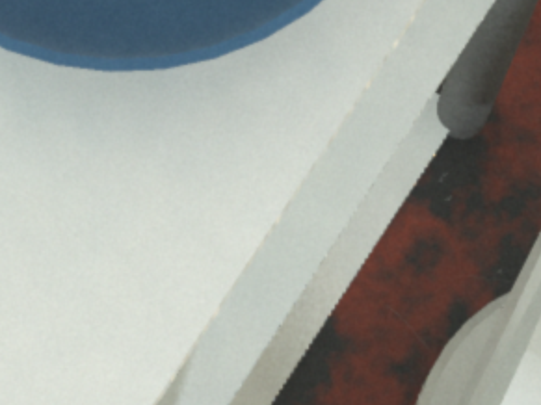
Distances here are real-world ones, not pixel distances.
distance the point at [322, 316] to the point at [499, 298] ... 3in
the point at [445, 363] distance from viewpoint ... 30in
the point at [158, 236] depth ... 18in
range the point at [445, 363] to the point at [434, 151] ... 4in
